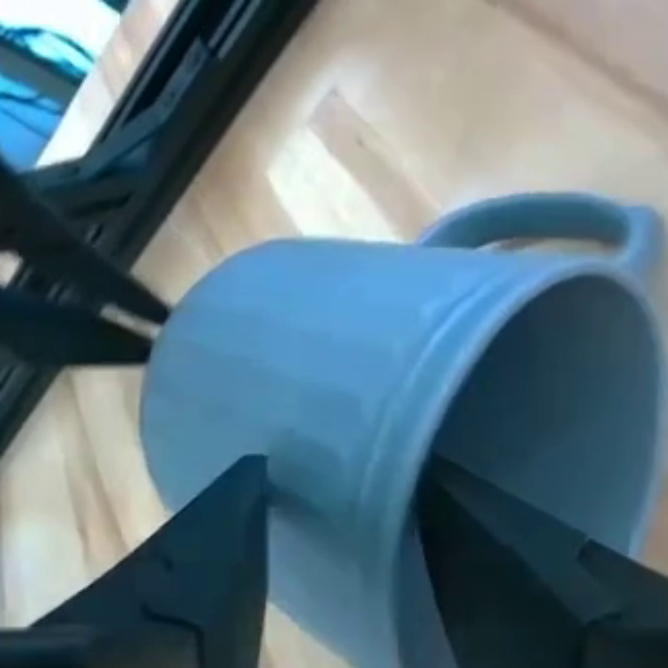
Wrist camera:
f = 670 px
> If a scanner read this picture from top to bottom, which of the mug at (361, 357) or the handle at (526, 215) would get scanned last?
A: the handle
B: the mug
B
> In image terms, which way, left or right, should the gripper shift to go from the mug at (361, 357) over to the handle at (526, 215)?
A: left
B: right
B
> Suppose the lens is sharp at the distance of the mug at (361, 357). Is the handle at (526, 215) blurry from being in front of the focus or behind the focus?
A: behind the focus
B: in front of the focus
A
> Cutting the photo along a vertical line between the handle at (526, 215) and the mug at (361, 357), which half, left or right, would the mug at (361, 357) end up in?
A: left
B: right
A
